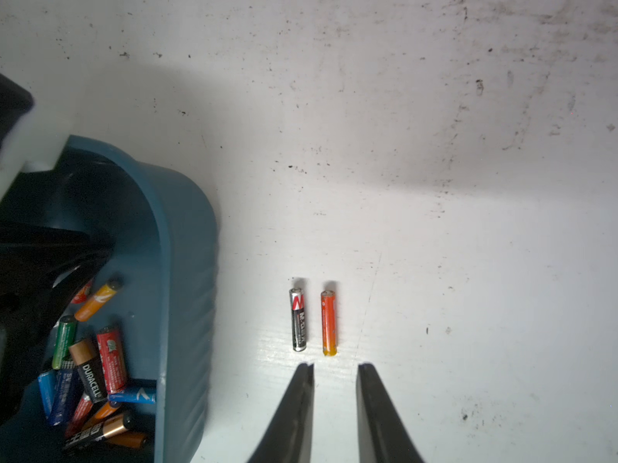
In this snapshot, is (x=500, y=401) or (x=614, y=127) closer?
(x=614, y=127)

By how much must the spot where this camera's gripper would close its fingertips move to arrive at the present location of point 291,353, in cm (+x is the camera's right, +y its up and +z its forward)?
(-2.1, -3.6, 10.5)

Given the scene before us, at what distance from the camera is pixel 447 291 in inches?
6.79

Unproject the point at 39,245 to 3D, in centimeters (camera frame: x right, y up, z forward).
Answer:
(-16.4, -0.8, 17.2)

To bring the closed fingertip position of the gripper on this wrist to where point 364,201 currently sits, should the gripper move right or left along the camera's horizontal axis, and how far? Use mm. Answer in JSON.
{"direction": "right", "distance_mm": 31}

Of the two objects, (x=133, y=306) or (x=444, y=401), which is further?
(x=133, y=306)

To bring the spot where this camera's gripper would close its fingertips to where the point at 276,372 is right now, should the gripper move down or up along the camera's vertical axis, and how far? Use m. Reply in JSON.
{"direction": "down", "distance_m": 0.052}

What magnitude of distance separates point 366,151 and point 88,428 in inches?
11.93

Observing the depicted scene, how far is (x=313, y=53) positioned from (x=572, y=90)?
0.161 m

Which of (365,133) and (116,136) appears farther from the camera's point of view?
(116,136)

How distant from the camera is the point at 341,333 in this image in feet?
0.623

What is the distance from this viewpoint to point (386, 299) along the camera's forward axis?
0.593 feet

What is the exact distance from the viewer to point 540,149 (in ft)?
0.498

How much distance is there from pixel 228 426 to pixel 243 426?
1.3 cm

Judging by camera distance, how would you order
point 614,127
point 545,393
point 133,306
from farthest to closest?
point 133,306 → point 545,393 → point 614,127

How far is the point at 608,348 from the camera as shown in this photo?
0.158 metres

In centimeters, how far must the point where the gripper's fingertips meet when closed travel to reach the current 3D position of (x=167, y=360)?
9.7

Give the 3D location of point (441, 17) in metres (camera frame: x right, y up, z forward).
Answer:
(0.082, 0.123, 0.154)

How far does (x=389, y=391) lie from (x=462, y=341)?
63 millimetres

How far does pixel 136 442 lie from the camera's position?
0.739 ft

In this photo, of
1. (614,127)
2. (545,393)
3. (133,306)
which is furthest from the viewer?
(133,306)

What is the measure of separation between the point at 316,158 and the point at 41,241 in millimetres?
178

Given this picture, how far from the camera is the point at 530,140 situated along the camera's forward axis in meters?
0.152

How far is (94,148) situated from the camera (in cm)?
13.8

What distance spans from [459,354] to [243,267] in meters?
0.165

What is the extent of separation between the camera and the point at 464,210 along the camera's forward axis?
16.4cm

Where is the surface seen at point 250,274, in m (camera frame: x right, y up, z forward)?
(-0.042, -0.030, 0.197)
